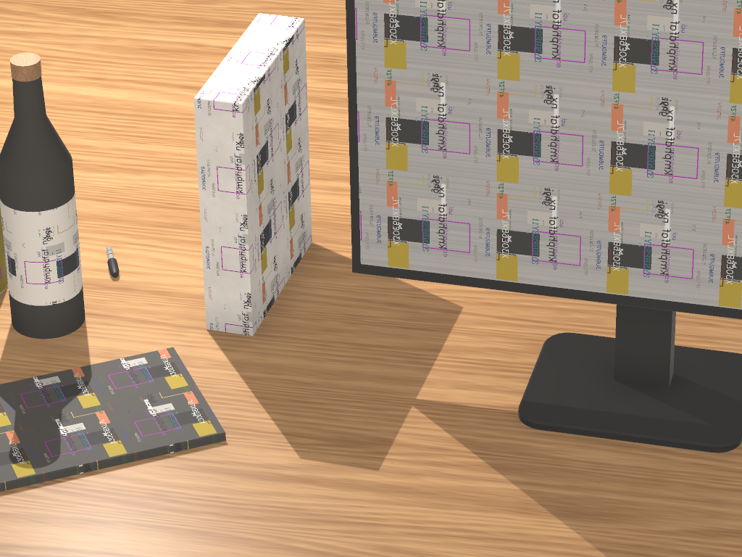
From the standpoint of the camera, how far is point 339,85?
3.389m

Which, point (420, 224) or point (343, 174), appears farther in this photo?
point (343, 174)

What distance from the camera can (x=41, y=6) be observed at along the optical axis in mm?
3593

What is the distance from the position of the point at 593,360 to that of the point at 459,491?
0.829 ft

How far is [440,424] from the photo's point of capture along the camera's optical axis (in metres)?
2.764

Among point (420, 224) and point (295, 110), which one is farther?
point (295, 110)

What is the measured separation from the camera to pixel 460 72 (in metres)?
2.666

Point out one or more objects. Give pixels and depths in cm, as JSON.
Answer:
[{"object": "box", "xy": [253, 172], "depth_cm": 283.8}, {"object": "monitor", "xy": [564, 187], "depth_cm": 270.0}]

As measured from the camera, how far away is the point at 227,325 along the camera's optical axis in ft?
9.550

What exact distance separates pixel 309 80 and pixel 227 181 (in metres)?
0.601

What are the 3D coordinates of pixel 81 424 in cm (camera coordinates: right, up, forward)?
(-28.2, -14.2, 275.9)

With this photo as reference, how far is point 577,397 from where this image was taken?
278.4 cm

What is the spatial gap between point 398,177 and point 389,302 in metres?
0.251

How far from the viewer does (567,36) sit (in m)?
2.619

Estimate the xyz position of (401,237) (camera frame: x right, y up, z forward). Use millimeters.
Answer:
(30, 40, 2776)

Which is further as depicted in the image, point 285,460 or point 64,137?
point 64,137

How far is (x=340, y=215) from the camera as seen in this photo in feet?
10.243

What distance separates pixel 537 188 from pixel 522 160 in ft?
0.106
